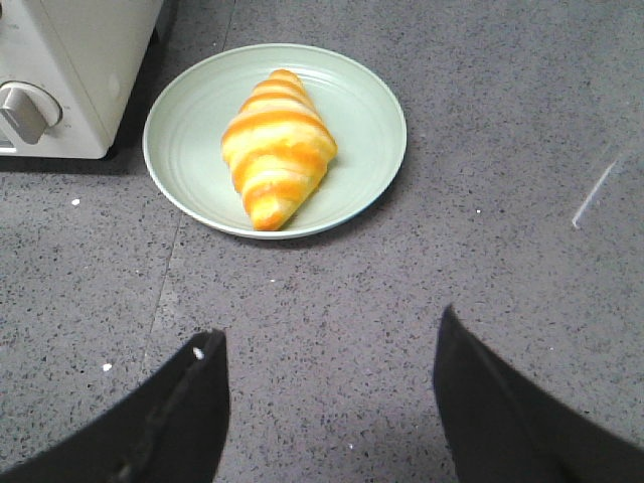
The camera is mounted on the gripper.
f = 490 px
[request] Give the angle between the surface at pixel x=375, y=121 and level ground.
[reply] About 30 deg.
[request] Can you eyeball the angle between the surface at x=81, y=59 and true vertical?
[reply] About 1 deg.
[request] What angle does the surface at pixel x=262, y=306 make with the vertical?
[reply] About 90 deg.
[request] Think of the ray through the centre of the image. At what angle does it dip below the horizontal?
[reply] About 58 deg.
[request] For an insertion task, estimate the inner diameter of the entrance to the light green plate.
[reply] About 7 inches.
